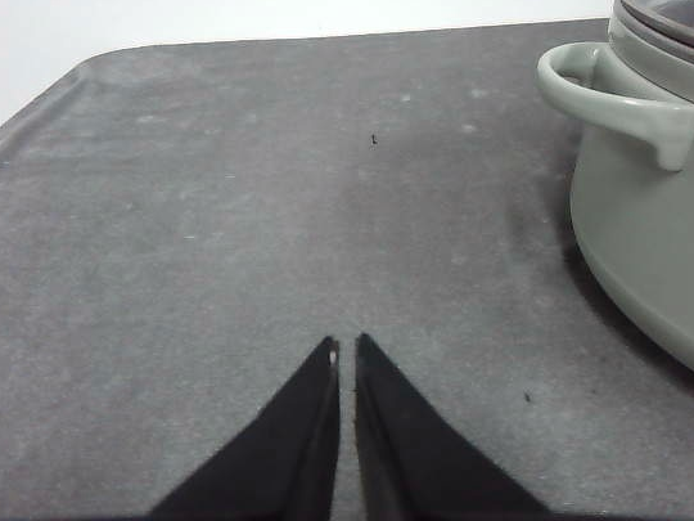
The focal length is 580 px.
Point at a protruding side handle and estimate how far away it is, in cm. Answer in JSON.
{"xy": [656, 116], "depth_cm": 20.1}
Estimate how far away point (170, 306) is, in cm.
32.1
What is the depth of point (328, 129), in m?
0.50
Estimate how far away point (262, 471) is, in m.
0.08
